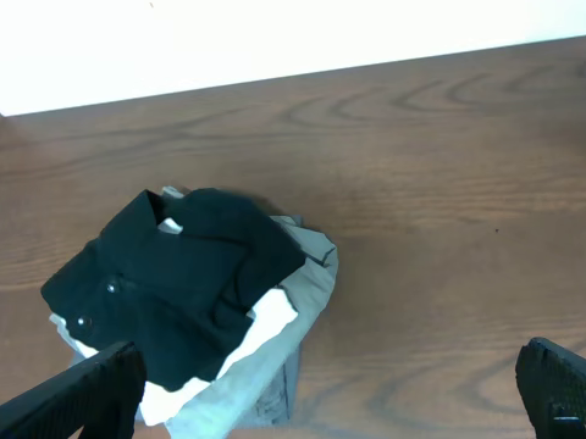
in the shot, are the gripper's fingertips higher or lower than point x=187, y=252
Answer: lower
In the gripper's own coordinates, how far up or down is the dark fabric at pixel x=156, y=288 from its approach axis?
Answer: 16.6 cm down
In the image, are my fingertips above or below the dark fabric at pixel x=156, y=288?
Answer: below
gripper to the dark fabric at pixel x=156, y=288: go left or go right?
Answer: left
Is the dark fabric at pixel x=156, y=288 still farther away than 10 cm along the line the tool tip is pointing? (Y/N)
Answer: Y
